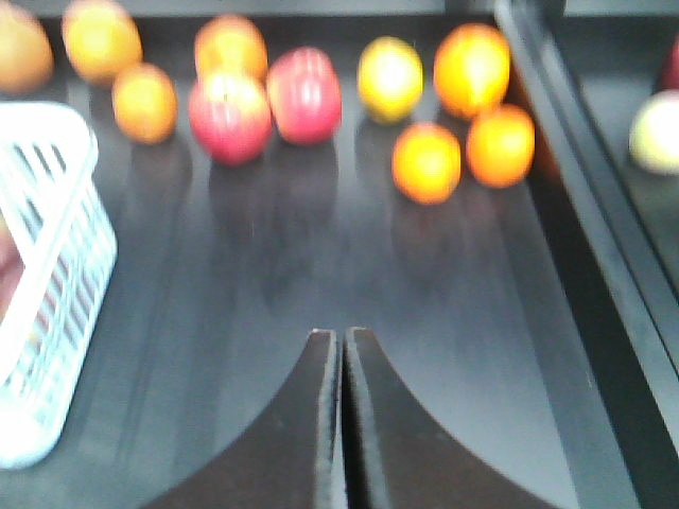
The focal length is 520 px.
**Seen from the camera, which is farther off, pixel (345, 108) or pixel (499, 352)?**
pixel (345, 108)

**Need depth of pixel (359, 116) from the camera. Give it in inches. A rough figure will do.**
28 in

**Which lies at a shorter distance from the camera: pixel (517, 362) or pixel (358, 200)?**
pixel (517, 362)

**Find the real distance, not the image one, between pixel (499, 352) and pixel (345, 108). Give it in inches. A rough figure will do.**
15 in

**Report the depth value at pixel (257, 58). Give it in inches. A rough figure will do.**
27 in

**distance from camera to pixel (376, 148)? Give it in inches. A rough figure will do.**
26 in

